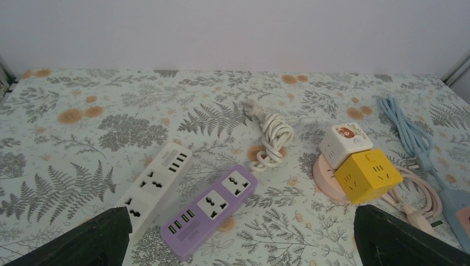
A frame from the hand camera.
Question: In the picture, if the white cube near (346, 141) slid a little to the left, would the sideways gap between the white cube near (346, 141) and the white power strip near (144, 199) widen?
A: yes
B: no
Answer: B

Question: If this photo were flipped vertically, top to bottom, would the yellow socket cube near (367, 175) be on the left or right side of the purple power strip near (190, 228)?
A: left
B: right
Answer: B

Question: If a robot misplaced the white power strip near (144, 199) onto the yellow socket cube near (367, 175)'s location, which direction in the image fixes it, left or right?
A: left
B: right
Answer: A

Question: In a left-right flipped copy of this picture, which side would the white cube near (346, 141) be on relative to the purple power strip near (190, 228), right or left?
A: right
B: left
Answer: B

